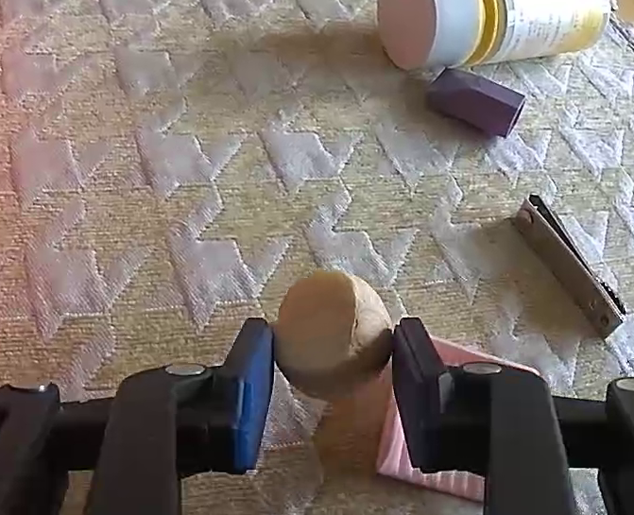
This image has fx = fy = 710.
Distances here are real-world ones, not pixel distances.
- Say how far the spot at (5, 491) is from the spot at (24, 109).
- 7.5 in
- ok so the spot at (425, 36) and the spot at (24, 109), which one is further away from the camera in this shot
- the spot at (425, 36)
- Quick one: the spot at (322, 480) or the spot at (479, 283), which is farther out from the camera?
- the spot at (479, 283)
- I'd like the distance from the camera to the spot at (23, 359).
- 7.1 in
